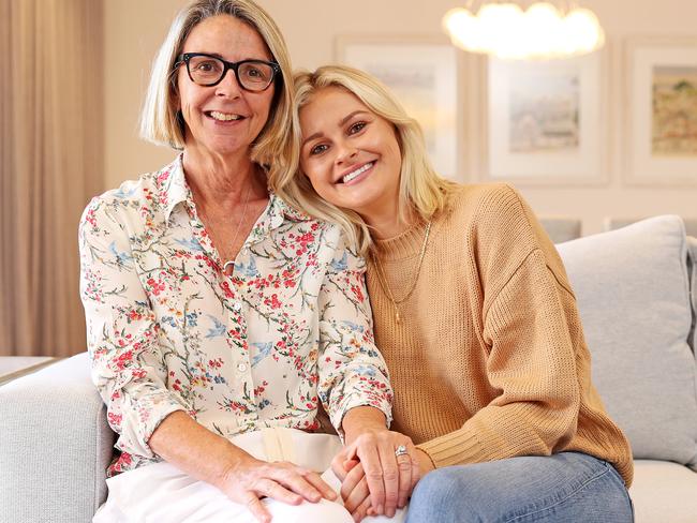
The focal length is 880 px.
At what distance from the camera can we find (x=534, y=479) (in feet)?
4.59

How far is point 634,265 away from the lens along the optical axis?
2080 mm

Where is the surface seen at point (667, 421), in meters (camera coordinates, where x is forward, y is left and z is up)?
(2.02, -0.73, -0.37)

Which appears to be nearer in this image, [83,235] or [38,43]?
[83,235]

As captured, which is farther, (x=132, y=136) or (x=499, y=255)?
(x=132, y=136)

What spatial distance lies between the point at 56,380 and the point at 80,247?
249 millimetres

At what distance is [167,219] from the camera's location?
1.70 meters

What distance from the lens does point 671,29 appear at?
5.54 metres

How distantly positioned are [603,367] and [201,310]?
3.18 feet

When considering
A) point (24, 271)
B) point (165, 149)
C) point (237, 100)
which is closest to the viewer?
point (237, 100)

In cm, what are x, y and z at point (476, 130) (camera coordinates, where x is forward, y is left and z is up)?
(557, -81, 83)

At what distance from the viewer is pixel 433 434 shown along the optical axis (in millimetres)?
1677

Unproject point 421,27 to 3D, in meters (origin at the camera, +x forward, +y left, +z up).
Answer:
(5.48, -0.45, 1.45)

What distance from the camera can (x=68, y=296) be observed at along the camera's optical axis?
4520mm

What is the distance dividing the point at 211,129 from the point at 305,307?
1.28 feet

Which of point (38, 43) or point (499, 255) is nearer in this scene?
point (499, 255)

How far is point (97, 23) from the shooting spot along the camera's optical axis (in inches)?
206

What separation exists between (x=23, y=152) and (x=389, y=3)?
2.52 m

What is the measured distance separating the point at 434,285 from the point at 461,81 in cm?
403

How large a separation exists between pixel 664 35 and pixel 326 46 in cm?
211

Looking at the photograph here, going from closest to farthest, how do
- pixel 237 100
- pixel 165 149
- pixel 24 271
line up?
1. pixel 237 100
2. pixel 24 271
3. pixel 165 149

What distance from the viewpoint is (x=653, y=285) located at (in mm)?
2072

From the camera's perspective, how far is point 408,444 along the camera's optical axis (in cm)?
147
